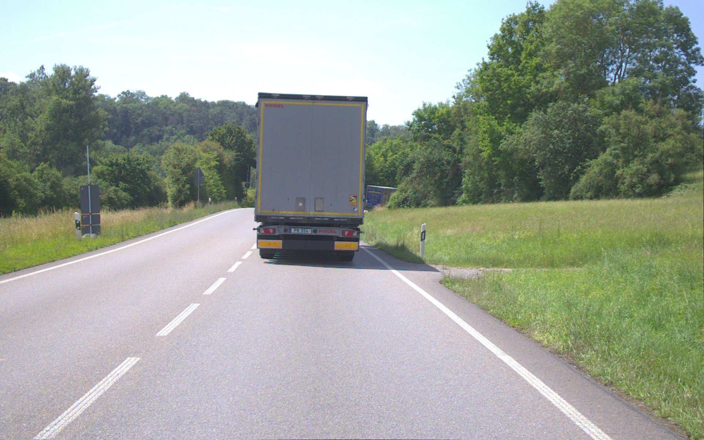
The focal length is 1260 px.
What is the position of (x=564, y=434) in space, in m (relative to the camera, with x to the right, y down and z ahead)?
(1.45, 1.46, 8.46)

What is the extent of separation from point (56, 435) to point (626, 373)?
5311 mm

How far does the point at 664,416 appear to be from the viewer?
9326 millimetres

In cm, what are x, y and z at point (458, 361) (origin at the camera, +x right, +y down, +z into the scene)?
(107, 144, 1241)

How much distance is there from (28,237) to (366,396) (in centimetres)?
2680

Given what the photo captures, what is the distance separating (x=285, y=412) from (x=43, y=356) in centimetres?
381

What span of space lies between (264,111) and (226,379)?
58.1 feet

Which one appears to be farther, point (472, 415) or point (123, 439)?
point (472, 415)

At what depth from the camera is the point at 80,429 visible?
8444mm

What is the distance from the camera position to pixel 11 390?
9.84 m

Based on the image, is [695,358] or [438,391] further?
[695,358]

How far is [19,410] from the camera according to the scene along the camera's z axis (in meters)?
8.97

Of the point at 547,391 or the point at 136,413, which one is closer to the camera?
the point at 136,413

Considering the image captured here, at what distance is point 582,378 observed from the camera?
1119 cm

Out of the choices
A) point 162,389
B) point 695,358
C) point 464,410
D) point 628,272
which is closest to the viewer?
point 464,410

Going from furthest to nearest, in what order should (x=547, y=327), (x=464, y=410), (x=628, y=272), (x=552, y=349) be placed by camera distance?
1. (x=628, y=272)
2. (x=547, y=327)
3. (x=552, y=349)
4. (x=464, y=410)

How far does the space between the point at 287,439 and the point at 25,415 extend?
1972 mm

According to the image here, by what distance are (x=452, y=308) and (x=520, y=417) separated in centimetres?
932

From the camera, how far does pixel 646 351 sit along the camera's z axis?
1249 cm

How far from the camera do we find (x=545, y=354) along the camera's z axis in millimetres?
13002

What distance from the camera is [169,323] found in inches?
597

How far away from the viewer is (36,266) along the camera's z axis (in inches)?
994

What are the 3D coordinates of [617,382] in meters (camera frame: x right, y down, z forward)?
(2.33, 1.45, 10.92)
